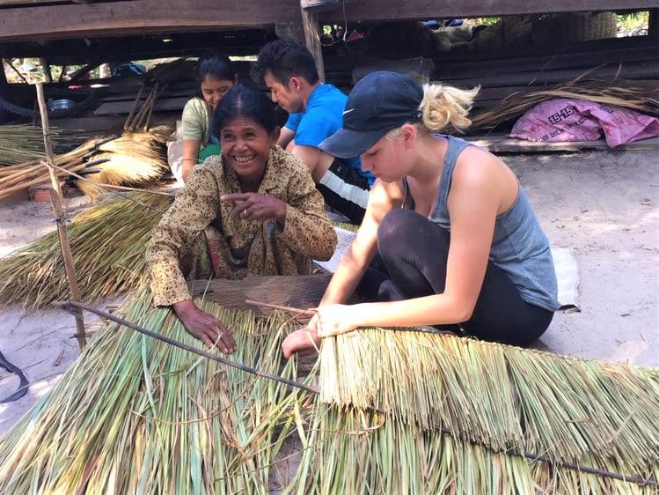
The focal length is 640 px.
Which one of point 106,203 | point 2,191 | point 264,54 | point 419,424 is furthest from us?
point 2,191

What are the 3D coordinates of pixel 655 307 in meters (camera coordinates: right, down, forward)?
(1.39, 0.26, 2.72)

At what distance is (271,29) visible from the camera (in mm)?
4801

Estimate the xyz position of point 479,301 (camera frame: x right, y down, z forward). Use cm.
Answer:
(48, 17, 204)

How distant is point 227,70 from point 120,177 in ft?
5.82

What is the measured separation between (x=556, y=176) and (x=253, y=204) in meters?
3.09

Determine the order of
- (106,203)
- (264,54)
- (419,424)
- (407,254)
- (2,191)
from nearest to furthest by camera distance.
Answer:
(419,424)
(407,254)
(264,54)
(106,203)
(2,191)

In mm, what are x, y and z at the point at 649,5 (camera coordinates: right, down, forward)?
(2200, -1659, 4391)

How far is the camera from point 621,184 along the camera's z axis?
434cm

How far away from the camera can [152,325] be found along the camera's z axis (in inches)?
81.6

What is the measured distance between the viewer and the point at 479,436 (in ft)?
5.26

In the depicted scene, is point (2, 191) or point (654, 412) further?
point (2, 191)

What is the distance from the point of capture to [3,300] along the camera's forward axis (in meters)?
3.25

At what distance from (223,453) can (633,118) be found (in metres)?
4.45

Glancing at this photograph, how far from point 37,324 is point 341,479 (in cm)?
209

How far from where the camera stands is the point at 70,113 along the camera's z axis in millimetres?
6223

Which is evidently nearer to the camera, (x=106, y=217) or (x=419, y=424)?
(x=419, y=424)

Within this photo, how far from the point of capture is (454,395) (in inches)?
65.6

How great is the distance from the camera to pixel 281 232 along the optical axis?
239cm

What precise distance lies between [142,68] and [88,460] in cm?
725

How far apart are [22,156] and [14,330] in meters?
2.59

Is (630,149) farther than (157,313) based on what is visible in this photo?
Yes

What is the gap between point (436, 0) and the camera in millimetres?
4477
